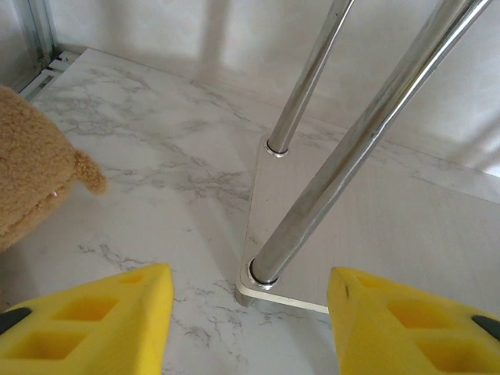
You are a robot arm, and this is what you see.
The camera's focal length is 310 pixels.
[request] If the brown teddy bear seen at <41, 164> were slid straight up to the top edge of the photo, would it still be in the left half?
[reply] yes
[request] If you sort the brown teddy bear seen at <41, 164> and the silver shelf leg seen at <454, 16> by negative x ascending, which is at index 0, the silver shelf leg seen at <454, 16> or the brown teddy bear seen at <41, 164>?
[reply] the silver shelf leg
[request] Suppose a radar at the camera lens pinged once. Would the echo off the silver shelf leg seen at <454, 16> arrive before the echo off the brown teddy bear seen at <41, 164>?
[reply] yes
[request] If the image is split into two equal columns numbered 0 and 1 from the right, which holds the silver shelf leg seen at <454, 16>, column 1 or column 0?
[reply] column 0
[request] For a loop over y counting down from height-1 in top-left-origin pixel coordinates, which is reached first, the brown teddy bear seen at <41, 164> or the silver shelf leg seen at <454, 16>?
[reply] the brown teddy bear
